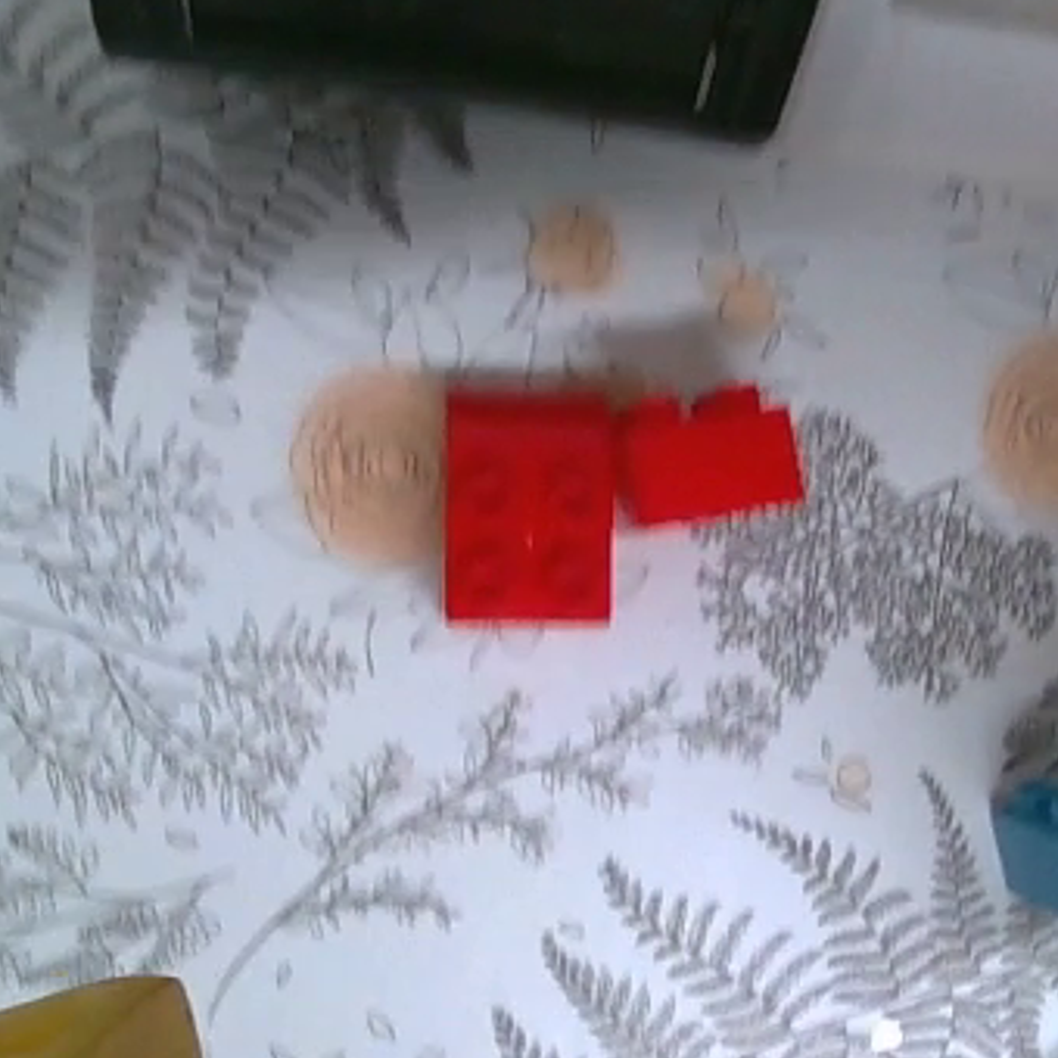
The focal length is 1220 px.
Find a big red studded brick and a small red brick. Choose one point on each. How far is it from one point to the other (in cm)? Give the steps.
Big red studded brick: pixel (530, 502), depth ≈ 23.0 cm
Small red brick: pixel (711, 455), depth ≈ 22.3 cm
Offset across the image ≈ 3.5 cm
Depth offset = 23.0 − 22.3 = 0.7 cm
Total distance = √(offset across the image² + depth offset²) = √(3.5² + 0.7²) = 3.6 cm
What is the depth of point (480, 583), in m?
0.228
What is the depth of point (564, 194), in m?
0.249
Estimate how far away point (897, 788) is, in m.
0.264
